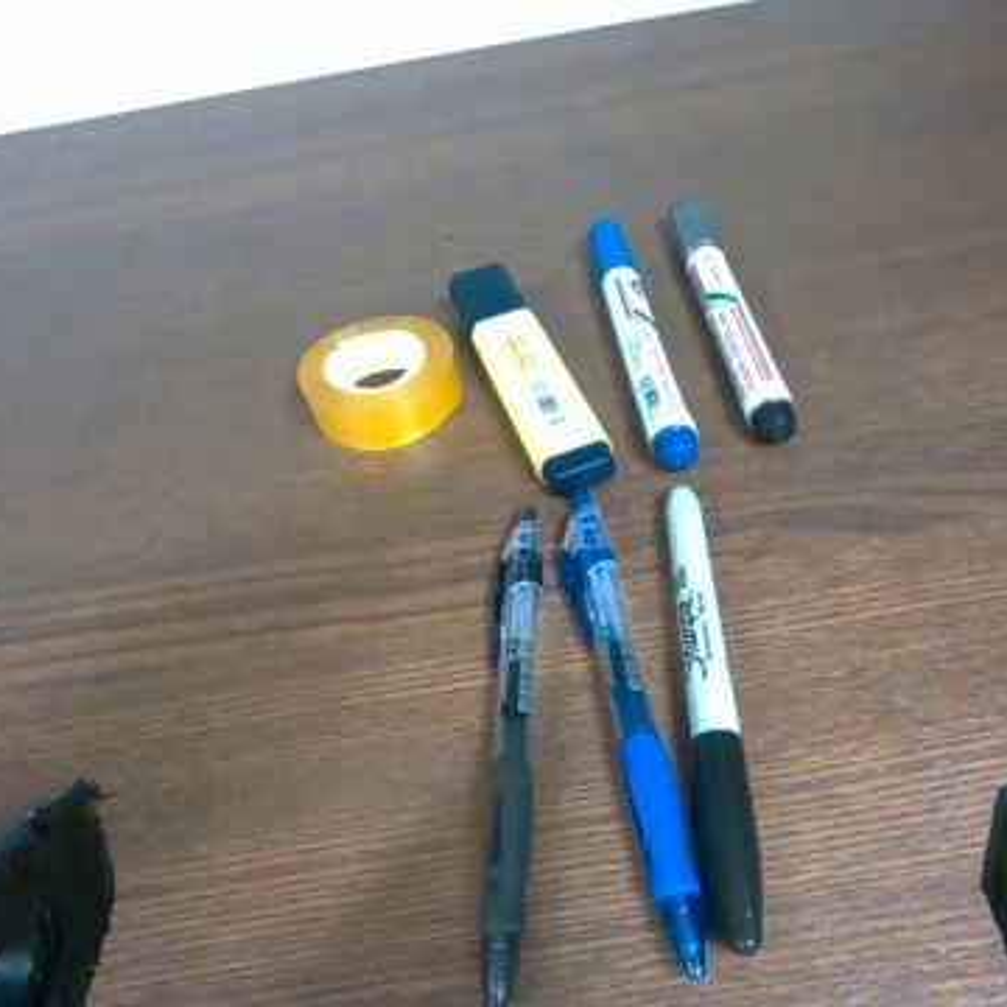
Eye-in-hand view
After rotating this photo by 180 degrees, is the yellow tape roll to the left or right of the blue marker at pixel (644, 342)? right
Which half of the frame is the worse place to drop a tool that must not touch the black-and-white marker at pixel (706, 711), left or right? right
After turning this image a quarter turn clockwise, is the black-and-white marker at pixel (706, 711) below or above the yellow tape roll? below
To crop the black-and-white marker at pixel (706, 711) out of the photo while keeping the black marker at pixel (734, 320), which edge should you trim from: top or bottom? bottom
